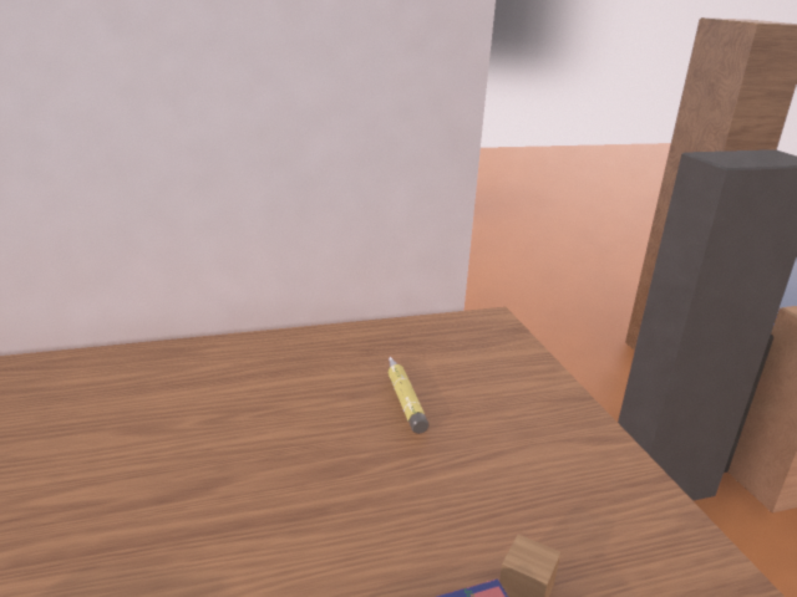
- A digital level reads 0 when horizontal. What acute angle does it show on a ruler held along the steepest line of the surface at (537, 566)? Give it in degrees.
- 0 deg
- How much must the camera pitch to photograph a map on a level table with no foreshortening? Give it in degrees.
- 64 deg
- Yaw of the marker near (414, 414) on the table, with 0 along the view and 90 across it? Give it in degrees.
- 15 deg
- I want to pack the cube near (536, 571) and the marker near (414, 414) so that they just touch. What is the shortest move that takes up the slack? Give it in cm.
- 11.9 centimeters
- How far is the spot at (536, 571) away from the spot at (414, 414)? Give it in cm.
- 15.2 centimeters
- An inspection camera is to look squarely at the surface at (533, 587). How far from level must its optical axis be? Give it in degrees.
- 0 deg
